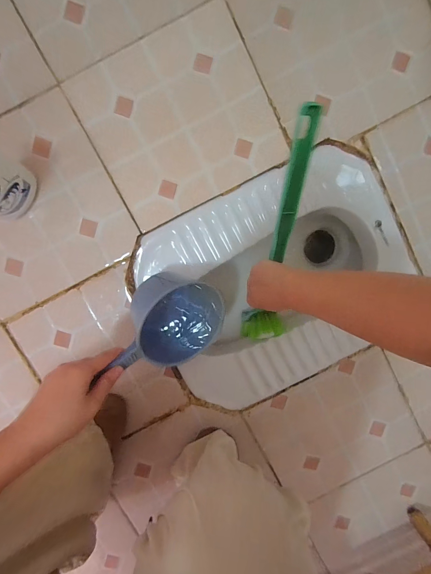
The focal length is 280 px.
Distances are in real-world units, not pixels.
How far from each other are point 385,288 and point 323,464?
482 millimetres

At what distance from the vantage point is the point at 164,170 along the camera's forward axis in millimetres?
488

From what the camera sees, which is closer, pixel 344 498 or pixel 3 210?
pixel 3 210

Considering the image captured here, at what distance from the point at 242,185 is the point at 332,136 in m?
0.179

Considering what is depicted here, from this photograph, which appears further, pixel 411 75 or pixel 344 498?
pixel 344 498

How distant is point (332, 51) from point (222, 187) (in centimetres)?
28.3

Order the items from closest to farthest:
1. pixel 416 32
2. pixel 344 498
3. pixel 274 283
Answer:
pixel 274 283
pixel 416 32
pixel 344 498

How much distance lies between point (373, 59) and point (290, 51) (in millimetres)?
139

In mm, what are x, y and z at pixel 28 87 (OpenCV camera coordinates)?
(-306, -326, 461)

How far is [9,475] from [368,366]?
22.36 inches

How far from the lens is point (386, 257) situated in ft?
1.742

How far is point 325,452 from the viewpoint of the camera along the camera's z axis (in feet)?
1.872

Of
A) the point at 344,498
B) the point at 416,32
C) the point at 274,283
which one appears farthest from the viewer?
the point at 344,498

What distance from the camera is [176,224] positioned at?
50.1 cm

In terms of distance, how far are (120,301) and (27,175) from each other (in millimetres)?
261

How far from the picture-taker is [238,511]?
0.726 feet

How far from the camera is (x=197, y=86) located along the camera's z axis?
1.533 feet

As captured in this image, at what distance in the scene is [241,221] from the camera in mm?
505

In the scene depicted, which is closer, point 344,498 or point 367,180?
point 367,180

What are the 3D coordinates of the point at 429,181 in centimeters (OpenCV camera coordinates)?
(38.4, -19.0, 50.6)

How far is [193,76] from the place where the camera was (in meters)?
0.466

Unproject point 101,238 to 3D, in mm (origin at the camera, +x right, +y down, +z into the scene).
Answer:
(-204, -86, 503)

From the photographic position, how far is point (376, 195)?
51.0 cm
